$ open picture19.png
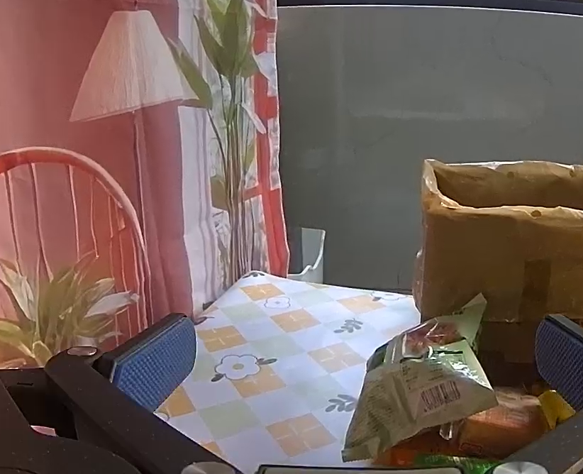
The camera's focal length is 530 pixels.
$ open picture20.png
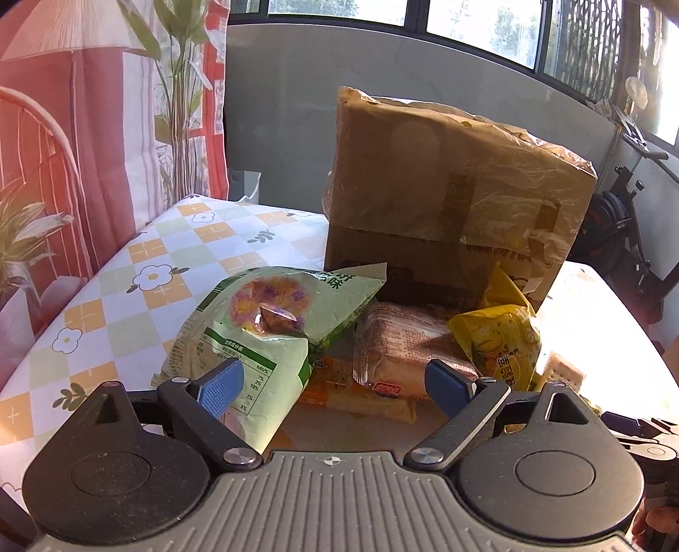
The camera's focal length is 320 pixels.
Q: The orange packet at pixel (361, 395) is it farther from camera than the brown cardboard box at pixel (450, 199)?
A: Nope
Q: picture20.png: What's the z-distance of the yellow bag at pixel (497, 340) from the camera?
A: Somewhere near 22.4 cm.
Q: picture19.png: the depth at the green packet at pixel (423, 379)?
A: Approximately 42.2 cm.
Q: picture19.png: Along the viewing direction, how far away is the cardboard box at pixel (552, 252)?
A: Looks like 48.9 cm.
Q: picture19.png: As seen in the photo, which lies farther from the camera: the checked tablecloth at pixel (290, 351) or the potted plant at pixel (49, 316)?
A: The checked tablecloth lies farther out.
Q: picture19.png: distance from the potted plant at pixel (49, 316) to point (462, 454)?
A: That's roughly 41.5 cm.
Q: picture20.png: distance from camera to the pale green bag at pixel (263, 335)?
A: The pale green bag at pixel (263, 335) sits about 19.3 cm away.
